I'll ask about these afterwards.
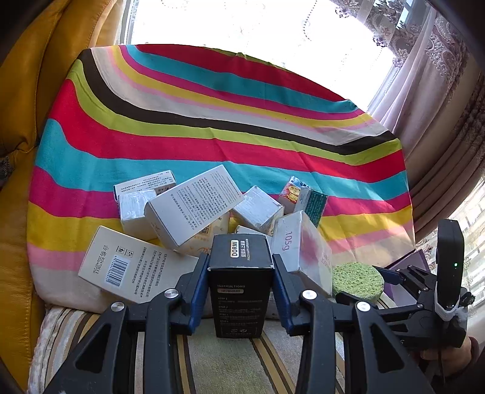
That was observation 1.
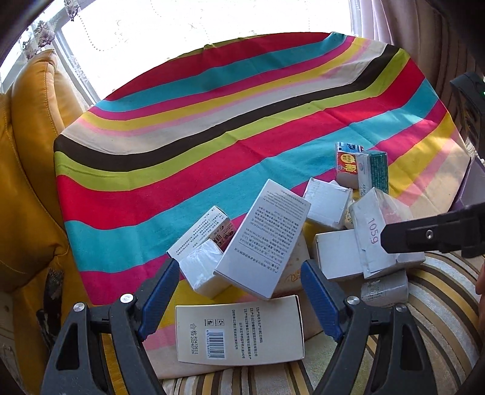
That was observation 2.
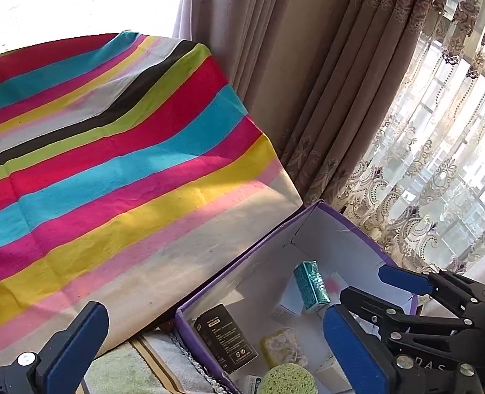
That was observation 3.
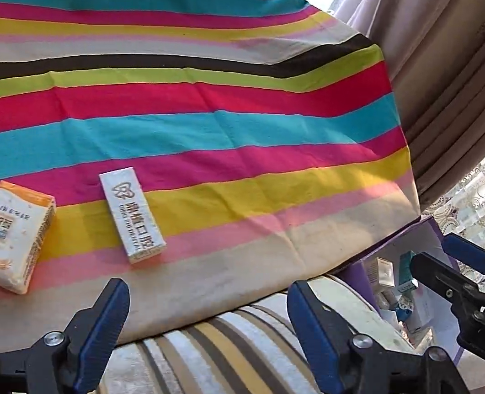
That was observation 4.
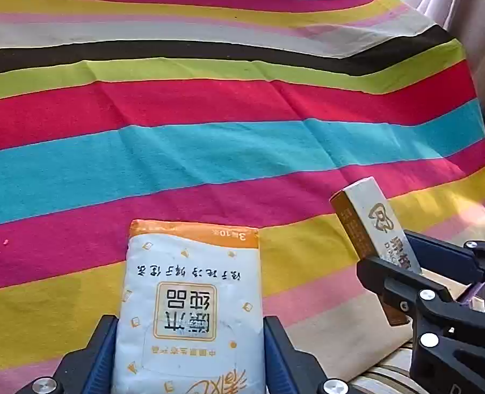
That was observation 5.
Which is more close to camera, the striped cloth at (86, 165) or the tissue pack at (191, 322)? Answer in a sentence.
That's the tissue pack.

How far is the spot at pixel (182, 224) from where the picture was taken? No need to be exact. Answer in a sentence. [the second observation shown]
It's roughly 231mm from the lens.

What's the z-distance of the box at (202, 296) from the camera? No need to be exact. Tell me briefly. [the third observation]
253mm from the camera.

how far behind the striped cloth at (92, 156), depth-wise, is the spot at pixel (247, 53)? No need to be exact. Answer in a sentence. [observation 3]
My estimate is 214mm.

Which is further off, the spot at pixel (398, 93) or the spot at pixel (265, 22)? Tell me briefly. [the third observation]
The spot at pixel (398, 93), by depth.

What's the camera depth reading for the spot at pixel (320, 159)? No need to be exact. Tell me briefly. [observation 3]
992mm from the camera.

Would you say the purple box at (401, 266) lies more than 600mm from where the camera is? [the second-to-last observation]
no

